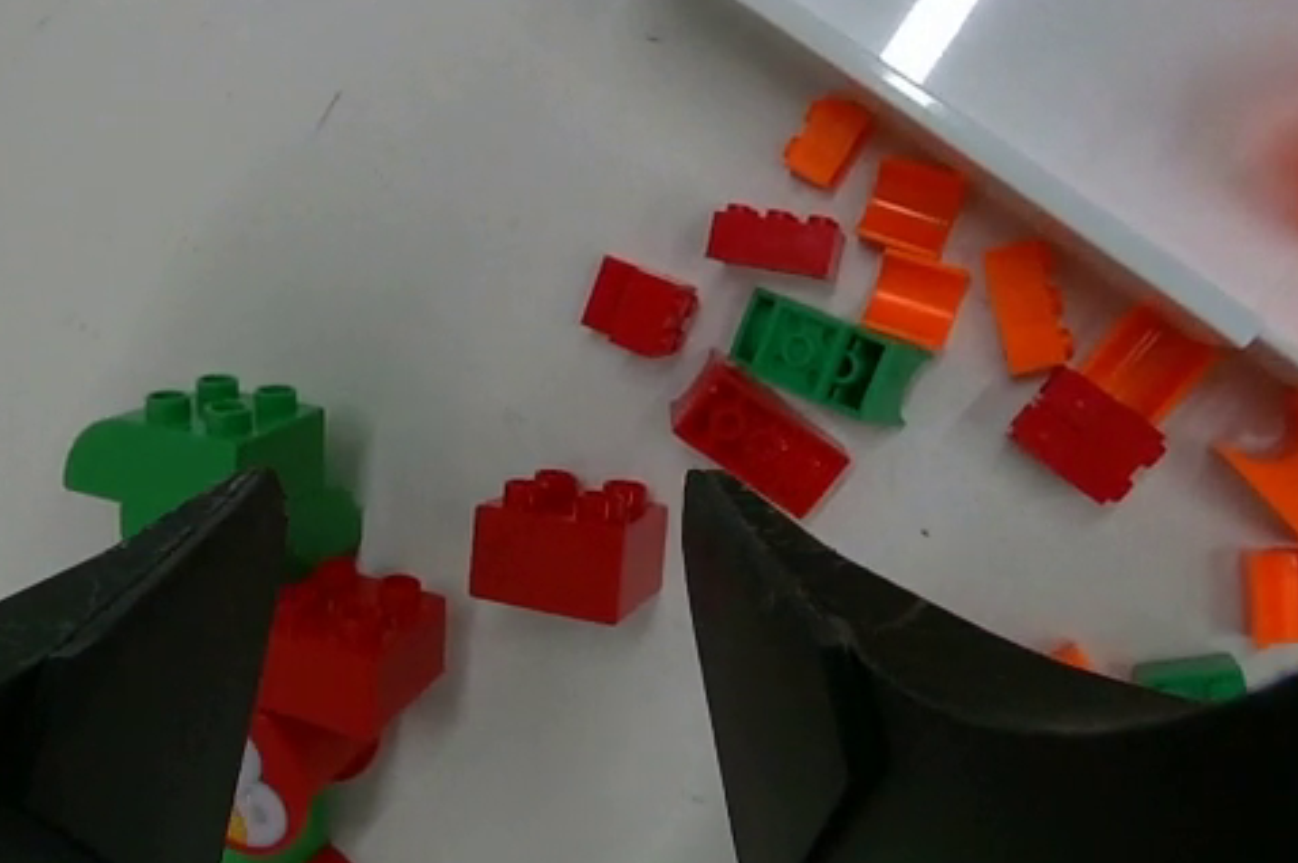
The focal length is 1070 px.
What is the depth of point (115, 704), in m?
0.090
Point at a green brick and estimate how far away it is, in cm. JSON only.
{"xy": [161, 454], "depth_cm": 21.8}
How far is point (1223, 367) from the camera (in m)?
0.185
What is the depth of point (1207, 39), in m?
0.181
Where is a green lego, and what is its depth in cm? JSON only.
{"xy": [788, 346], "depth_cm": 20.1}
